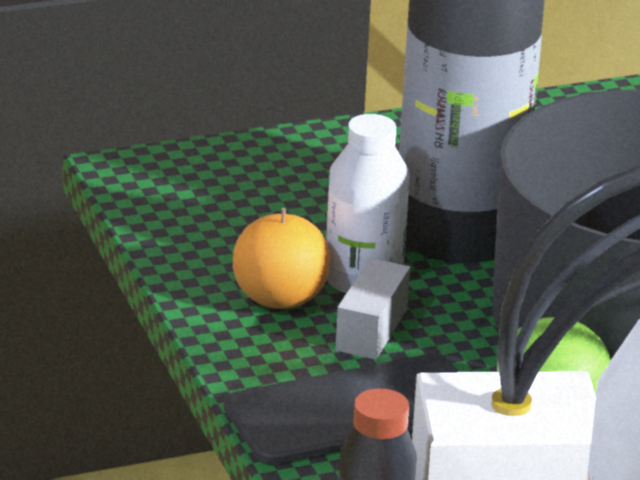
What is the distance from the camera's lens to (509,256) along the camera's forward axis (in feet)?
6.143

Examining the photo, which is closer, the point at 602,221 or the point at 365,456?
the point at 365,456

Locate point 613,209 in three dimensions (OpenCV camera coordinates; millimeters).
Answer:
(197, -21, 2002)

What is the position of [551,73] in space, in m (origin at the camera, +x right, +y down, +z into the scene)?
(0.323, -0.232, 4.151)

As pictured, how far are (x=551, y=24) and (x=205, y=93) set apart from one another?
1284mm

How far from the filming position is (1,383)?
3183 millimetres

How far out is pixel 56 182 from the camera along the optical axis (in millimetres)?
3080

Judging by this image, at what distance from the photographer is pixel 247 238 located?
1905 millimetres

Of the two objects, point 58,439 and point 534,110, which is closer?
point 534,110

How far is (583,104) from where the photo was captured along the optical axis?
1954 mm

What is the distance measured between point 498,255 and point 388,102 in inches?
85.41

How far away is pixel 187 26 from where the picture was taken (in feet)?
9.977

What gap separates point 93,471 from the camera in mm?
3289

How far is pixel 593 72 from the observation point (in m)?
4.158

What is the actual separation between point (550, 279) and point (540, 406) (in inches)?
5.84

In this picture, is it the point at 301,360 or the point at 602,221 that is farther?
the point at 602,221

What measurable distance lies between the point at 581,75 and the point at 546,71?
0.161 ft

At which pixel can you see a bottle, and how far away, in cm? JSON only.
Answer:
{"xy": [366, 201], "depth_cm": 190.8}
